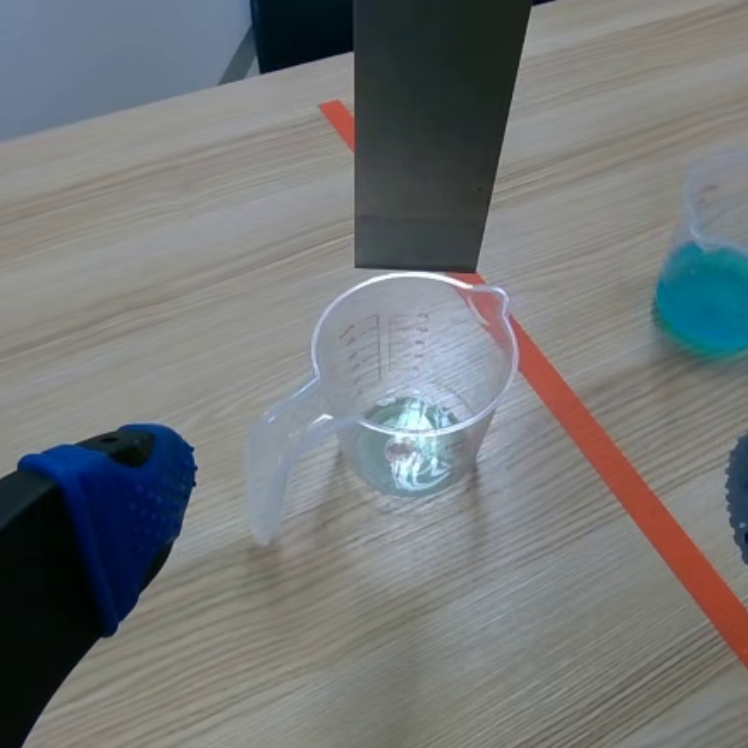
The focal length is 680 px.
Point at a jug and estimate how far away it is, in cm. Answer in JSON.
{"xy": [415, 348], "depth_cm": 36.5}
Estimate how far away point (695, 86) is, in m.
0.582
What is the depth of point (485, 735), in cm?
30.1
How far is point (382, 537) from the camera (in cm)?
35.1
